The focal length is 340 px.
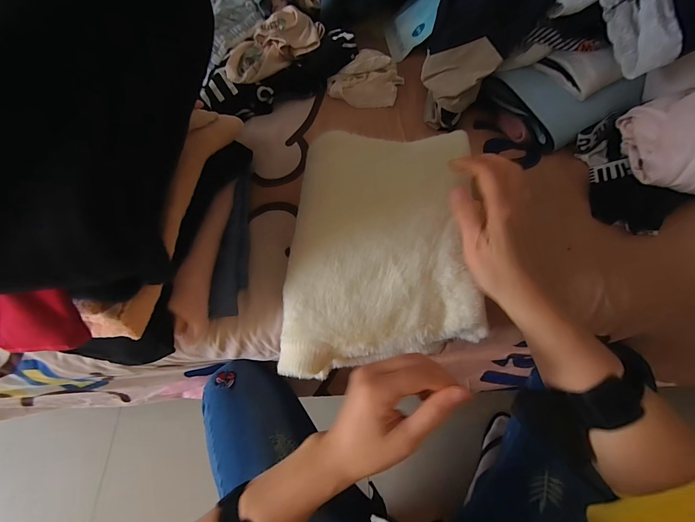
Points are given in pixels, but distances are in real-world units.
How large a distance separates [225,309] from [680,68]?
66.6 cm

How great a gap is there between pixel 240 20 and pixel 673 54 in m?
0.635

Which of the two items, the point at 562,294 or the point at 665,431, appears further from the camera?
the point at 562,294

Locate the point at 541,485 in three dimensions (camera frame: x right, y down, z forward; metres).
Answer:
(0.239, 0.276, 0.413)

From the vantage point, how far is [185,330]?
0.380 metres

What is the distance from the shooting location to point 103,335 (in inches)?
13.52

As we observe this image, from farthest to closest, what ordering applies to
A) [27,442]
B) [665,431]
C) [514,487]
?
1. [27,442]
2. [514,487]
3. [665,431]

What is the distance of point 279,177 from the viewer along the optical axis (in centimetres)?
51.7

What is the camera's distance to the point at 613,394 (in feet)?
0.920

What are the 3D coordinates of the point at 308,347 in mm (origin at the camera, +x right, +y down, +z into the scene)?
(-40, 89, 346)

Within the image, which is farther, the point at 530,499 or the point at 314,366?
the point at 530,499

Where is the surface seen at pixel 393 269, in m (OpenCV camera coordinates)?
(0.049, 0.009, 0.357)

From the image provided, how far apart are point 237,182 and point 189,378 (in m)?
0.351

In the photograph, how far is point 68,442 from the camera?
1.105 m

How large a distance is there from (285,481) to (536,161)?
50.7 centimetres

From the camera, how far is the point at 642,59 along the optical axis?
1.334 ft

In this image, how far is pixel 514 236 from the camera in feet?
0.981

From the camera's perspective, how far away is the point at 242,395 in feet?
1.690

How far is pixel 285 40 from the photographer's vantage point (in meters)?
0.569

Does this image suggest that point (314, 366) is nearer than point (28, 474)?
Yes

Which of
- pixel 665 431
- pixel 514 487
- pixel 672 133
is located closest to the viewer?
pixel 665 431

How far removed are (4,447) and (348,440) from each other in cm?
132.4

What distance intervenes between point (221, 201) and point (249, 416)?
31.3 centimetres
